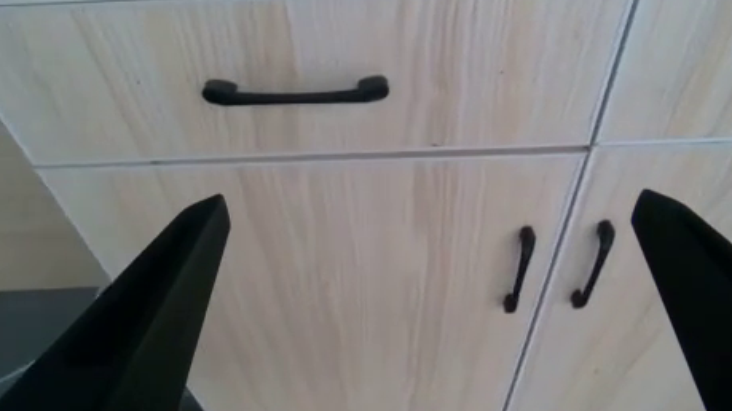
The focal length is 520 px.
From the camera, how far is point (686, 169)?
0.474 meters

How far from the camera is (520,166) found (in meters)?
0.458

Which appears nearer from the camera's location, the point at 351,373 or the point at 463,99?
the point at 463,99

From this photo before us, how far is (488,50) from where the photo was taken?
0.373 metres

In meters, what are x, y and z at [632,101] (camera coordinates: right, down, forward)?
(0.214, -0.084, 0.413)

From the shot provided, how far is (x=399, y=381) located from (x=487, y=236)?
360 millimetres

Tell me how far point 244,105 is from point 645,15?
29.1cm

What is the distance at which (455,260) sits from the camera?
0.557m

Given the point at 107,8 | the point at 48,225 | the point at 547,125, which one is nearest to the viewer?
the point at 107,8

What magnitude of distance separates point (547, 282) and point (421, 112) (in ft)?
0.961

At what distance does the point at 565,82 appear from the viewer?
0.395 metres

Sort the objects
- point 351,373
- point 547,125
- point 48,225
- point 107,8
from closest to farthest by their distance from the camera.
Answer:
1. point 107,8
2. point 547,125
3. point 351,373
4. point 48,225

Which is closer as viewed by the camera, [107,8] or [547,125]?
[107,8]

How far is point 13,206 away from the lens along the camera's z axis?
3.912 feet

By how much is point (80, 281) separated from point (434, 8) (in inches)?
50.98

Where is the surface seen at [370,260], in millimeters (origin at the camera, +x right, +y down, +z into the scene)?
(5, 59, 554)

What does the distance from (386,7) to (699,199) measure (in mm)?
377

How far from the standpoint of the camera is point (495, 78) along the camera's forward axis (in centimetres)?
38.9

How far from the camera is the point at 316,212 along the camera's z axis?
0.495m

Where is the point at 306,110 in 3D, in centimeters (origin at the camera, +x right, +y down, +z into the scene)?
(-4.5, -7.2, 40.6)

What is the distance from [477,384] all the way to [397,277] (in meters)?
0.324

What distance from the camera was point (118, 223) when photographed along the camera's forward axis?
506mm

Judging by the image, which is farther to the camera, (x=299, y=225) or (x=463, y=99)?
(x=299, y=225)
